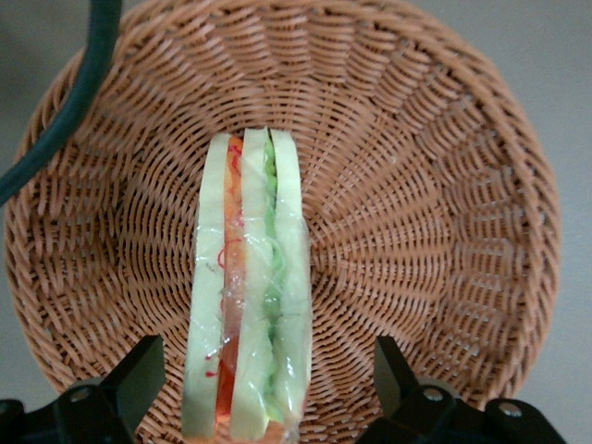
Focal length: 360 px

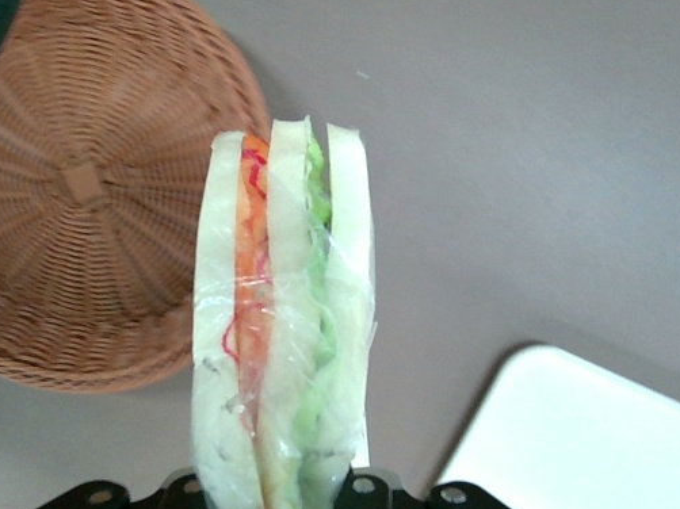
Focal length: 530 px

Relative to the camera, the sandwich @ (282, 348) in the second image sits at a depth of 0.117 m.
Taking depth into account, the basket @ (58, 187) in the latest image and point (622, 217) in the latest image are 0.414 m apart.
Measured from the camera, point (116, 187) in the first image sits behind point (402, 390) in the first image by 0.112 m.
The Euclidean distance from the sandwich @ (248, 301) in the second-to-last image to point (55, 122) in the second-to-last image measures 0.134 m.
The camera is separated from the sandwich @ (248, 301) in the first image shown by 0.142 m.
